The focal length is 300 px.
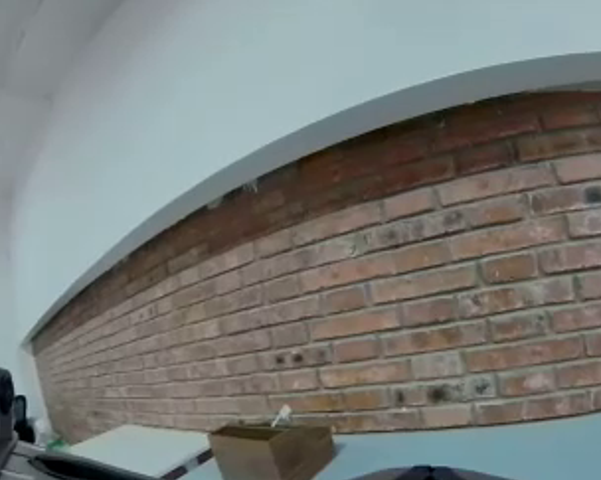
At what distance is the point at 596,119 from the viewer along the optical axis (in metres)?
0.399

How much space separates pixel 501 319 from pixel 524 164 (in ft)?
1.026

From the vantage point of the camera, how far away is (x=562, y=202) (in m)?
0.420

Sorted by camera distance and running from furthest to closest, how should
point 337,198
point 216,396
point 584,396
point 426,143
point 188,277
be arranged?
1. point 188,277
2. point 216,396
3. point 337,198
4. point 426,143
5. point 584,396

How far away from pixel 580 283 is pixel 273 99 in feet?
2.388

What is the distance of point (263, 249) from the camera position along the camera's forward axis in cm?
82.7

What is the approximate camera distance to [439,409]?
49.5 centimetres

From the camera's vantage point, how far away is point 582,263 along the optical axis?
37.9cm

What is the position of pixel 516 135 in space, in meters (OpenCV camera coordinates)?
(0.396, -0.237, 0.492)

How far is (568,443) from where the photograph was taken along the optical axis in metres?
0.264

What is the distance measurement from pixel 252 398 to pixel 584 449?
82.3 centimetres

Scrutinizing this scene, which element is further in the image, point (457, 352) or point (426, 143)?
point (426, 143)

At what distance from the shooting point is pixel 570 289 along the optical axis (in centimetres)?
38.4

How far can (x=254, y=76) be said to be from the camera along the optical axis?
738mm

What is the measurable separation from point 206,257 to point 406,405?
0.717m

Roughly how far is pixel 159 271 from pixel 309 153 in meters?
0.729

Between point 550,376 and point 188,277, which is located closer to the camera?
point 550,376

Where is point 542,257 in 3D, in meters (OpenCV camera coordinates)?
(0.431, 0.009, 0.427)

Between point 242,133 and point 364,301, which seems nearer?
point 364,301

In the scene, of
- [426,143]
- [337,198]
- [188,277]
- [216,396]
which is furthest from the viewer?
[188,277]

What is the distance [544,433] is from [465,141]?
1.989 ft

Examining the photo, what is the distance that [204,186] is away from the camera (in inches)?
32.02

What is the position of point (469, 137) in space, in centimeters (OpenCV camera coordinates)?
(31.9, -22.9, 54.9)
